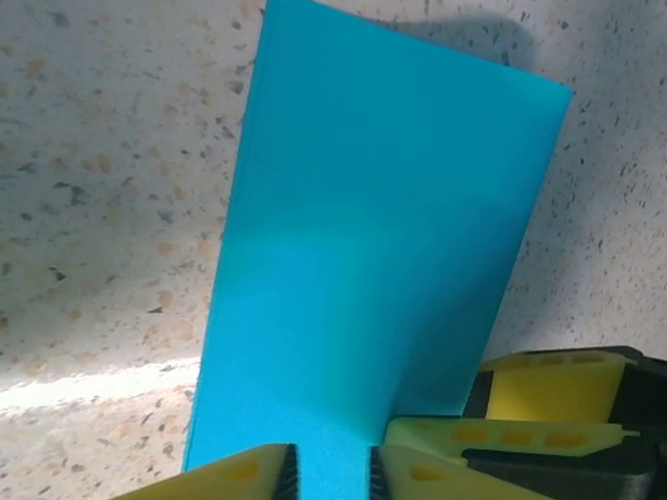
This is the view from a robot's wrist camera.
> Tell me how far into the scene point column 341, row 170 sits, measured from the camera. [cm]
around 12.7 cm
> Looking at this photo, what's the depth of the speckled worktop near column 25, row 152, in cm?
around 8.9 cm
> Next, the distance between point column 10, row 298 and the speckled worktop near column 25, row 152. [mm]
around 26 mm
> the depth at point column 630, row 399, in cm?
around 16.5 cm
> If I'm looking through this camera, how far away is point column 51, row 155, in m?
around 0.091 m
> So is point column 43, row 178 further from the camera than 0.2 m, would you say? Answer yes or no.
no
